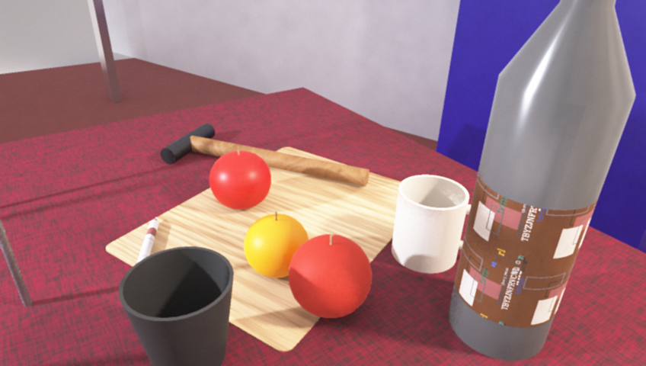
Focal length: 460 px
Operator: Using depth, how far is point (524, 36) from the cup at pixel (179, 294) in mm?
Robot: About 1405 mm
Operator: Camera distance of the hammer at pixel (271, 158) in mm?
Robot: About 686 mm
Operator: Estimate the distance from the camera to the mug at pixel (426, 226). (Unit: mm)
Robot: About 471 mm
Operator: The cup at pixel (179, 294) is how far from the camera in mm?
Robot: About 403 mm
